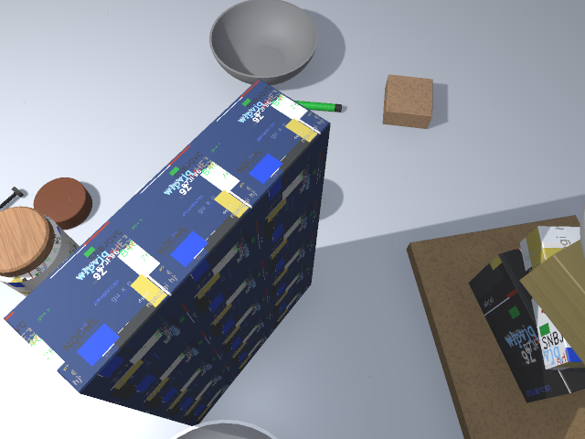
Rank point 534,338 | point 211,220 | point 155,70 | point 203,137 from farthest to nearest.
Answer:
1. point 155,70
2. point 534,338
3. point 203,137
4. point 211,220

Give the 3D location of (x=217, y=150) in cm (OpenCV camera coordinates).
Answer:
(-4.2, -3.9, 26.9)

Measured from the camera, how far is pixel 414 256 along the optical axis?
1.757ft

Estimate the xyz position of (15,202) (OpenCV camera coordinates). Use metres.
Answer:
(-0.337, -0.021, 0.587)

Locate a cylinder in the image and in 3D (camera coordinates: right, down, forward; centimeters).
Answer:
(64,202), at (-26.7, -2.0, 56.2)

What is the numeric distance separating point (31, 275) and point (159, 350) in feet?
0.745

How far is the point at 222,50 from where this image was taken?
0.667m

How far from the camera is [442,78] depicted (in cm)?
67.6

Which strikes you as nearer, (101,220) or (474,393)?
(474,393)

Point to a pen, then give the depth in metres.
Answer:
(321, 106), 0.641 metres

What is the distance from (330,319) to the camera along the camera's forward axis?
52.5 centimetres

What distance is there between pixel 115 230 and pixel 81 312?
44 millimetres

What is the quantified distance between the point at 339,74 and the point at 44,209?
421 millimetres

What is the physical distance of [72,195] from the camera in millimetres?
566

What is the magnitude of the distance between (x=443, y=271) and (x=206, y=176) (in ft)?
1.148

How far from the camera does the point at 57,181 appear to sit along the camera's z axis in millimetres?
574

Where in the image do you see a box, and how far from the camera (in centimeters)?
(408, 101), 62.1 centimeters

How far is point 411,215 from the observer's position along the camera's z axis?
581 millimetres

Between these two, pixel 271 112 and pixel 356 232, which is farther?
pixel 356 232

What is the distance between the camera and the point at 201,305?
10.92 inches
